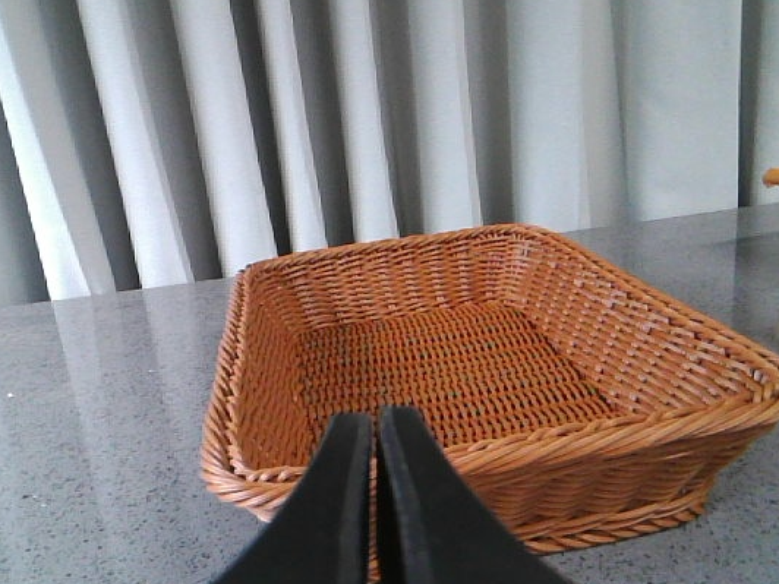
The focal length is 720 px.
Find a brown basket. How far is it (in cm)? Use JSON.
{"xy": [587, 401], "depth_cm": 39.9}
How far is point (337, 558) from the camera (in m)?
0.073
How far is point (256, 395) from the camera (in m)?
0.353
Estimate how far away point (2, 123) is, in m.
0.718
